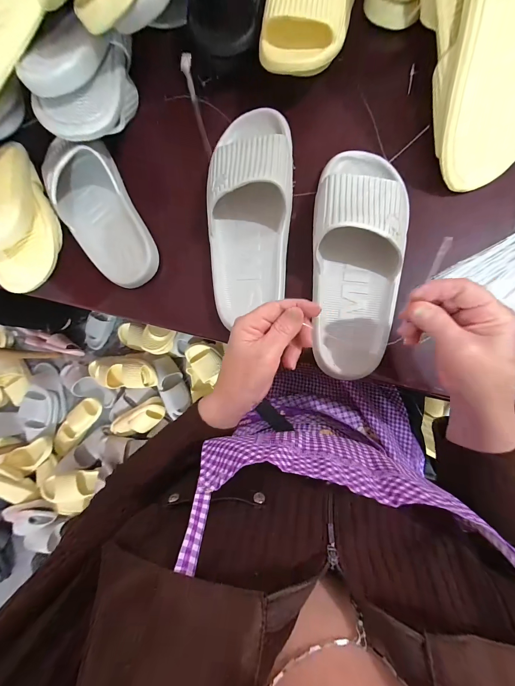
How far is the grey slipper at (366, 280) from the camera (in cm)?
34.8
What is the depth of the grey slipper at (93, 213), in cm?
40.3
